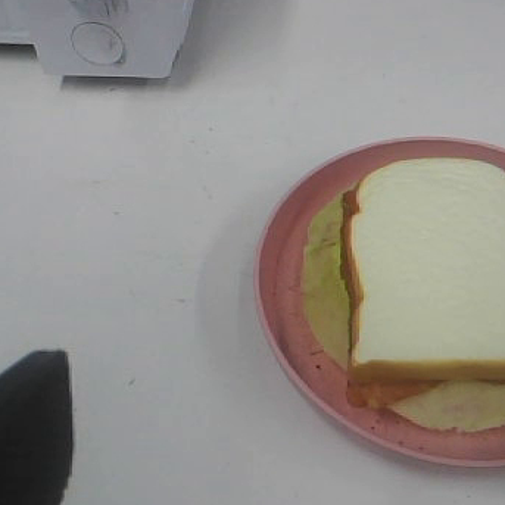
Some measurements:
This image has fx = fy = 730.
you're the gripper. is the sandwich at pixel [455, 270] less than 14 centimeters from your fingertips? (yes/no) No
